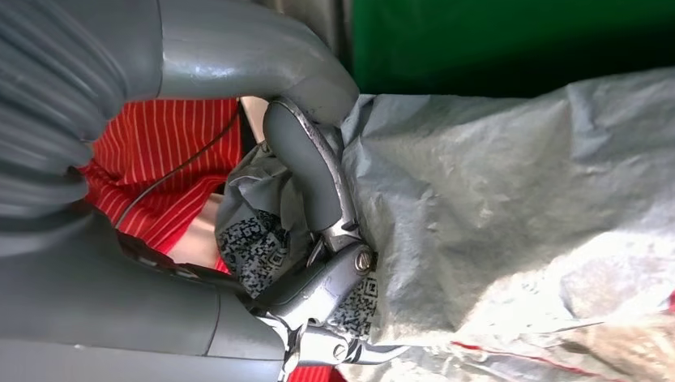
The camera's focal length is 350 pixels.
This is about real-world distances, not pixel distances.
The vector from pixel column 183, row 179 to pixel column 226, row 136 has a length of 3 inches.
The vector from pixel column 134, row 227 to pixel column 171, row 126 has a length of 6 inches.
The vector from pixel column 166, row 194 to pixel column 117, row 170 has a length of 3 inches.
